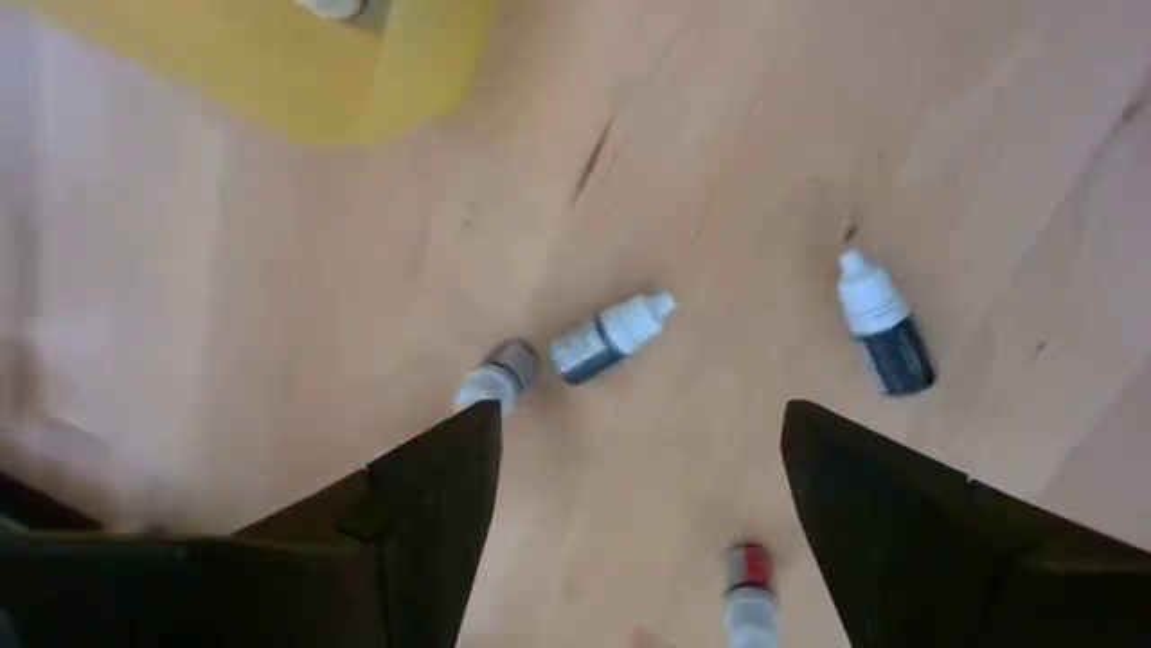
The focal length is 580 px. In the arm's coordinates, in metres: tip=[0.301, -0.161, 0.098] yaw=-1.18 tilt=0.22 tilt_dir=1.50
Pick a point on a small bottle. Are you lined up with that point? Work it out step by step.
Small bottle: pixel (624, 326)
Where the gripper would land: (666, 319)
Offset right in the image ≈ -0.014 m
Offset up in the image ≈ -0.002 m
Image right, in the arm's axes = (cos(yaw), sin(yaw)) = (cos(-1.18), sin(-1.18)) = (0.381, -0.925)
Image up, in the arm's axes = (-sin(yaw), cos(yaw)) = (0.925, 0.381)
Move = offset right * image right + offset up * image up = -0.014 * (0.381, -0.925) + (-0.002) * (0.925, 0.381) = (-0.007, 0.012) m
Target = tip + move = (0.301, -0.161) + (-0.007, 0.012) = (0.294, -0.149) m
Distance to move = sqrt((-0.007)^2 + 0.012^2) = 0.014 m
Lined up (within 0.02 m)? 0.014 < 0.02, so yes
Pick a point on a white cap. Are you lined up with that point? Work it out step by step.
White cap: pixel (873, 303)
Where the gripper would land: (666, 319)
Offset right in the image ≈ 0.062 m
Offset up in the image ≈ 0.009 m
Image right, in the arm's axes = (cos(yaw), sin(yaw)) = (cos(-1.18), sin(-1.18)) = (0.381, -0.925)
Image up, in the arm's axes = (-sin(yaw), cos(yaw)) = (0.925, 0.381)
Move = offset right * image right + offset up * image up = 0.062 * (0.381, -0.925) + 0.009 * (0.925, 0.381) = (0.032, -0.054) m
Target = tip + move = (0.301, -0.161) + (0.032, -0.054) = (0.333, -0.215) m
Distance to move = sqrt(0.032^2 + (-0.054)^2) = 0.063 m
Lined up (within 0.02 m)? 0.063 >= 0.02, so no
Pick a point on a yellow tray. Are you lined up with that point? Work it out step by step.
Yellow tray: pixel (342, 81)
Where the gripper would land: (666, 319)
Offset right in the image ≈ -0.121 m
Offset up in the image ≈ 0.082 m
Image right, in the arm's axes = (cos(yaw), sin(yaw)) = (cos(-1.18), sin(-1.18)) = (0.381, -0.925)
Image up, in the arm's axes = (-sin(yaw), cos(yaw)) = (0.925, 0.381)
Move = offset right * image right + offset up * image up = -0.121 * (0.381, -0.925) + 0.082 * (0.925, 0.381) = (0.030, 0.143) m
Target = tip + move = (0.301, -0.161) + (0.030, 0.143) = (0.331, -0.018) m
Distance to move = sqrt(0.030^2 + 0.143^2) = 0.146 m
Lined up (within 0.02 m)? 0.146 >= 0.02, so no
